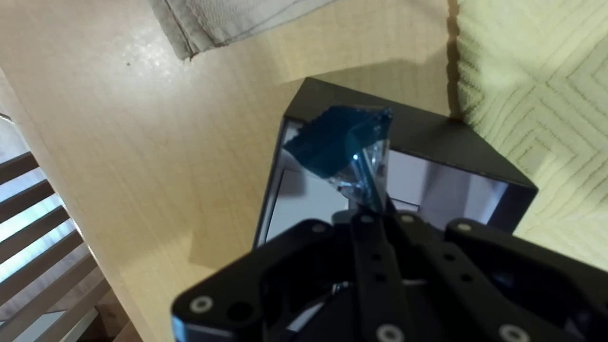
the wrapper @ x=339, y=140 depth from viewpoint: 12.3 cm
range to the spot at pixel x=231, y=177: 29.3 cm
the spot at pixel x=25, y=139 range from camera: 29.6 cm
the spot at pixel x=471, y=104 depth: 23.6 cm
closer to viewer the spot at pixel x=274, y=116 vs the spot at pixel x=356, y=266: the spot at pixel x=356, y=266
